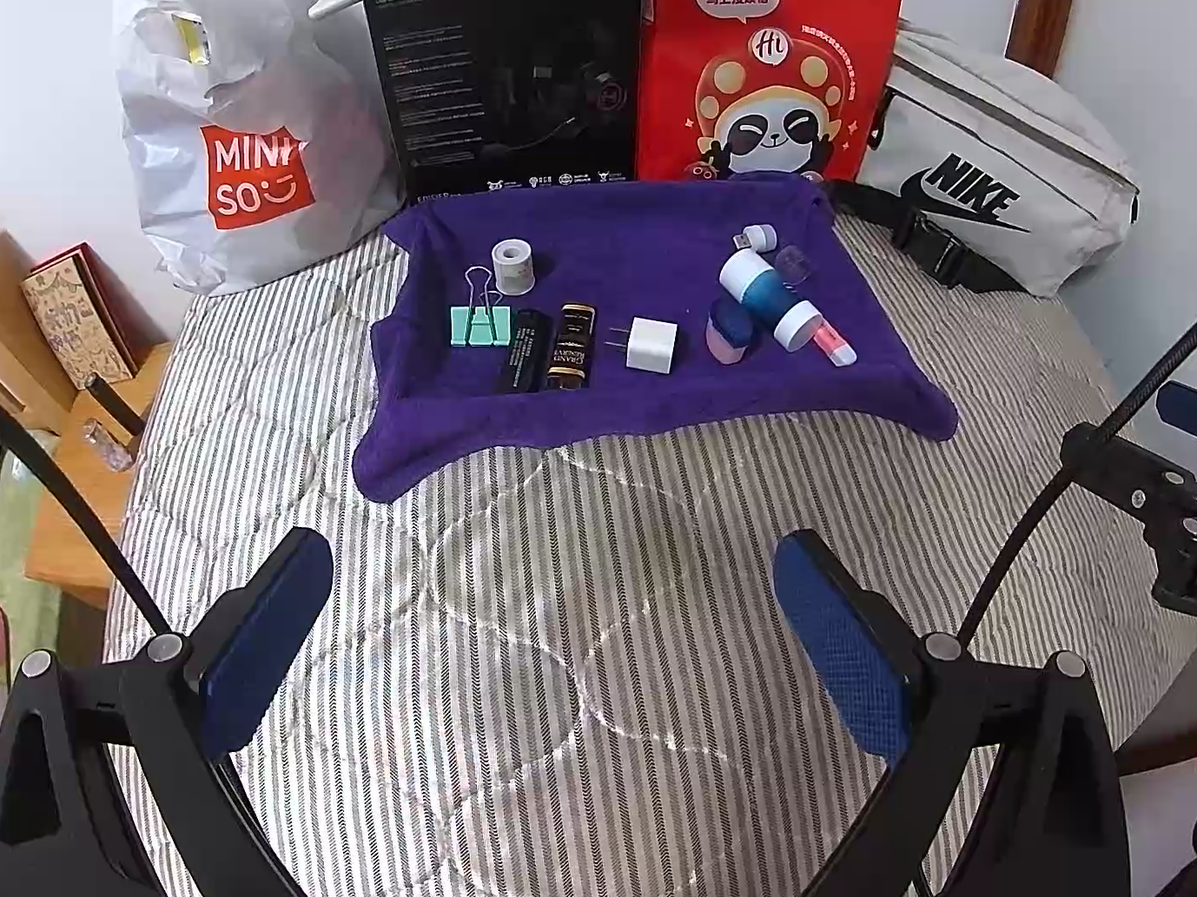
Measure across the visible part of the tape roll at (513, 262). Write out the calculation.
Real size ≈ 4.1 cm
Opposite edges: (509, 240), (516, 295)
Apparent size = √((516 − 509)² + (295 − 240)²) = 55 px
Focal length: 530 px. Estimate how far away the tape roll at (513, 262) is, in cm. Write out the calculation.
Distance = focal length × real size / apparent size = 530 × 4.1 / 55 = 39.5 cm
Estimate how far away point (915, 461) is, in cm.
29.4
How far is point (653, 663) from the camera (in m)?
0.24
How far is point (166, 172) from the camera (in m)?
0.32
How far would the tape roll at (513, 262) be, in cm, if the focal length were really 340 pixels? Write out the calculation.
Distance = focal length × real size / apparent size = 340 × 4.1 / 55 = 25.3 cm
